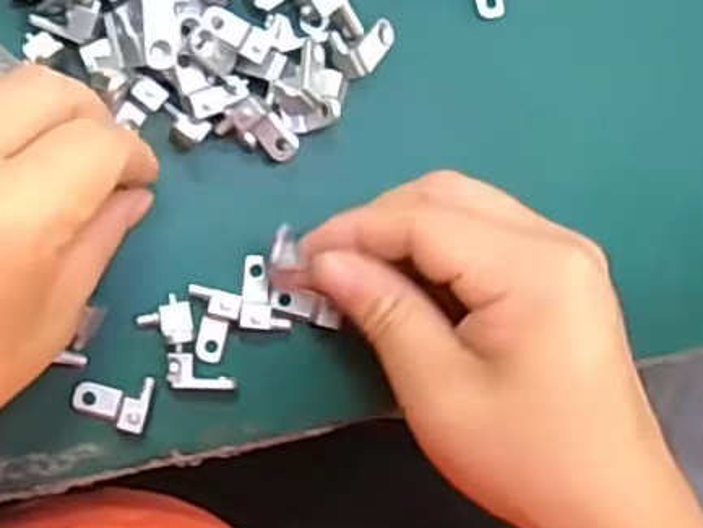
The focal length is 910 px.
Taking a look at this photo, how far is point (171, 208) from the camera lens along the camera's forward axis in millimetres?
294

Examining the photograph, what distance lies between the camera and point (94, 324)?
28.2 cm

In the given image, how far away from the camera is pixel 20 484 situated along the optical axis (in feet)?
0.924

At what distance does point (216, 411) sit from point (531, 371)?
109mm

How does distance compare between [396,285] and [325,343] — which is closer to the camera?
[396,285]

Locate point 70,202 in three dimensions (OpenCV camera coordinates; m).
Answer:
(-0.069, -0.015, 0.216)

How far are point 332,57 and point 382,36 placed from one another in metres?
0.022

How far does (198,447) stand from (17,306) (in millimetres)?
100

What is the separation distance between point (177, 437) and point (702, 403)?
372 mm

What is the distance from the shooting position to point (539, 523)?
24.9cm

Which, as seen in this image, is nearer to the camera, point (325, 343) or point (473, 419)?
point (473, 419)

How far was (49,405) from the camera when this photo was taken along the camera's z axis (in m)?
0.282

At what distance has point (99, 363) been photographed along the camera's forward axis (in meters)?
0.286

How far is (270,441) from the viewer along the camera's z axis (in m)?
0.302

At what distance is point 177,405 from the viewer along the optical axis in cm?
29.3

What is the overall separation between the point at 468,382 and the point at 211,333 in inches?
3.50

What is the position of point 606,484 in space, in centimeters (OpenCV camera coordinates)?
(6.3, 5.5, 24.5)

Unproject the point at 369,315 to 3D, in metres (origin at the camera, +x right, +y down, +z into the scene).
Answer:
(0.004, 0.015, 0.265)

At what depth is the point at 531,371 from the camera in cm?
23.9

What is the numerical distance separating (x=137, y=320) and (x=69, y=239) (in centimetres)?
7.4
